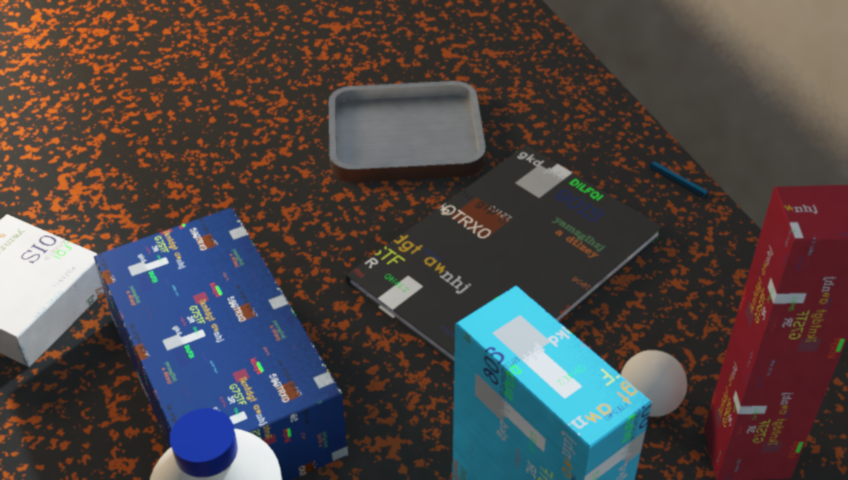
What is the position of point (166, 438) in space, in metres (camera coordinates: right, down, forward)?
(-0.152, 0.117, 0.669)

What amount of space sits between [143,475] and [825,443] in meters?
0.406

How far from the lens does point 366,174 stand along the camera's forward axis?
0.837 metres

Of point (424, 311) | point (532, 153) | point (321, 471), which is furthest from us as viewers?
point (532, 153)

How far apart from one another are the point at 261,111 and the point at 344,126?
0.234 ft

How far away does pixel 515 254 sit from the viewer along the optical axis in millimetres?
776

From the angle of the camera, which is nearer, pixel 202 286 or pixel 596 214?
pixel 202 286

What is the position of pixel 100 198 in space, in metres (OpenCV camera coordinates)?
(-0.238, -0.031, 0.832)

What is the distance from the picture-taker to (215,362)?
0.645m

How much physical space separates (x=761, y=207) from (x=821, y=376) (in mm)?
649

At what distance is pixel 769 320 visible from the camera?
0.556 meters

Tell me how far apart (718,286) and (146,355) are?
0.379 m

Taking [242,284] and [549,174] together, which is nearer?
[242,284]

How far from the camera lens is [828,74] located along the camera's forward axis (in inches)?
41.22

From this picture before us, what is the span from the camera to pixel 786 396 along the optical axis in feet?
1.975

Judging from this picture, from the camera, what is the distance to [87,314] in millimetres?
753

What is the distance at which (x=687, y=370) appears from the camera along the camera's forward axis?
71.7cm
